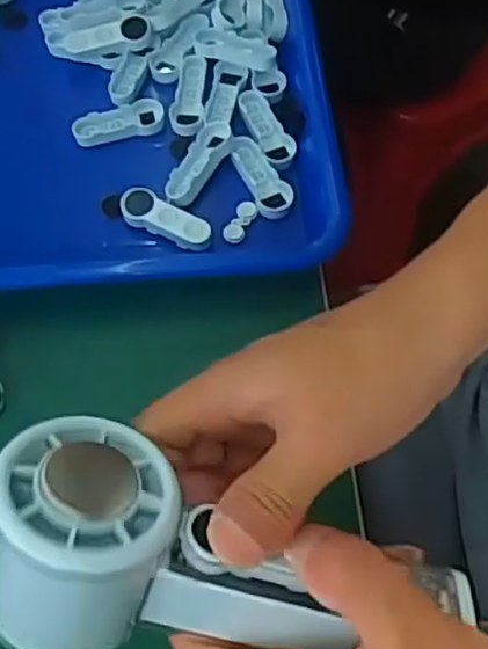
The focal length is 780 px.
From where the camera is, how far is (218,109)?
1.384 feet

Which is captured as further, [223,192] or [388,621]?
[223,192]

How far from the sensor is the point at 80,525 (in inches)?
8.81

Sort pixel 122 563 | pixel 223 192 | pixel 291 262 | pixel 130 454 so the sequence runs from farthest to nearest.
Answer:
pixel 223 192
pixel 291 262
pixel 130 454
pixel 122 563

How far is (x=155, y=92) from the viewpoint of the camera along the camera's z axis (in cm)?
42.5

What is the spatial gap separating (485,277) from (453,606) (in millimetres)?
106

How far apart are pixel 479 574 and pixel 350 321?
0.716 ft

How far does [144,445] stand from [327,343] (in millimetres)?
68

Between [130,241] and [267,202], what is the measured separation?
0.074 m

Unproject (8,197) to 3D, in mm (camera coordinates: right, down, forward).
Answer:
(-127, -68, 409)

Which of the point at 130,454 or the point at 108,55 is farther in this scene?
the point at 108,55

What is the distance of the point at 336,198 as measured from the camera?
0.369 m

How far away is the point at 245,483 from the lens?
0.242 metres

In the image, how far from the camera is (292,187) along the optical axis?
399mm

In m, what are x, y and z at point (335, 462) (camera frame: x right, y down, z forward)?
(0.028, 0.042, 0.241)

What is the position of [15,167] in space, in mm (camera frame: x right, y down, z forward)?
(-125, -86, 414)

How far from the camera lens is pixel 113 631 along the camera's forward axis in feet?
0.802

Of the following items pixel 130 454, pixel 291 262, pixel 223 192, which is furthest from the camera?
pixel 223 192

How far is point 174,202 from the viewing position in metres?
0.395

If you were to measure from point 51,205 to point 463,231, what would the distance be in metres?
0.224

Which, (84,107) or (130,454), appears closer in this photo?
(130,454)

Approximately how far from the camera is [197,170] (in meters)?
0.399

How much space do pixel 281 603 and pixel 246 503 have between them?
0.034 meters
